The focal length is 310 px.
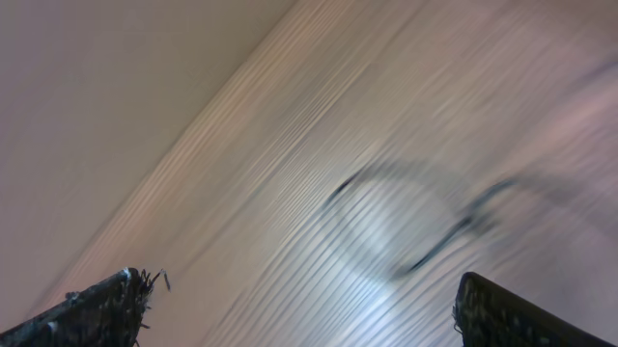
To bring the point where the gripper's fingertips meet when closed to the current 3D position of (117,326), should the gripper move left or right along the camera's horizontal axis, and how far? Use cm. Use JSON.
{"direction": "left", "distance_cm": 4.7}

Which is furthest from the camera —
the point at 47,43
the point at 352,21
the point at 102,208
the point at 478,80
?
the point at 102,208

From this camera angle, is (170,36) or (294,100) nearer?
(170,36)

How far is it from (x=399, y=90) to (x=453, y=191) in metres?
0.144

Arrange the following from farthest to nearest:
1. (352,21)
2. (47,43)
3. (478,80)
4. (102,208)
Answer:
(102,208) > (352,21) > (478,80) > (47,43)

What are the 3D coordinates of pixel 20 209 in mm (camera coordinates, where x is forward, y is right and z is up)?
(407, -374, -50)

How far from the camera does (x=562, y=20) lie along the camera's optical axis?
348 mm

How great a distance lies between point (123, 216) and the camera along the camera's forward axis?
0.513 m

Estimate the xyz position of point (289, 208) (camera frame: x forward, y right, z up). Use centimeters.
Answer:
(41.6, -2.3, -4.9)

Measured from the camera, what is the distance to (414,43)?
0.409 metres

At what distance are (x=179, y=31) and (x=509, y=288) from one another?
0.480 meters

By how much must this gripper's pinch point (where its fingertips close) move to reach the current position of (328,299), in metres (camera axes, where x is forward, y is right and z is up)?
(0.277, 0.027, -0.117)

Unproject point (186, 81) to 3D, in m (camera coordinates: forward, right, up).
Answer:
(0.452, -0.173, 0.131)

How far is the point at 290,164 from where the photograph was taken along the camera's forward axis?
0.430 metres

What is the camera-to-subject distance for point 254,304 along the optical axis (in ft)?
1.318

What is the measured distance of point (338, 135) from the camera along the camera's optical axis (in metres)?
0.416

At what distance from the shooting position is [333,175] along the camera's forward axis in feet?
1.330

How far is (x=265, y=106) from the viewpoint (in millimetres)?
467

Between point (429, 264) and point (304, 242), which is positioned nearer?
point (429, 264)

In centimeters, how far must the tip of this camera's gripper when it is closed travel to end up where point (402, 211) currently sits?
29.4

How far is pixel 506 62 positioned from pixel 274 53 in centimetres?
31.2

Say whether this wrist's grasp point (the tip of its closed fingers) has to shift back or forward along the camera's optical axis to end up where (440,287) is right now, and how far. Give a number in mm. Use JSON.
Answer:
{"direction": "forward", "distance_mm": 240}

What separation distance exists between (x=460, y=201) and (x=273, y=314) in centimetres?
26.0

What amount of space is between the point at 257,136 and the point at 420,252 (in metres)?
0.268

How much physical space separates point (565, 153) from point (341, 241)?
257 millimetres

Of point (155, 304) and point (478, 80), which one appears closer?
point (478, 80)

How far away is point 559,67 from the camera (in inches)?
13.55
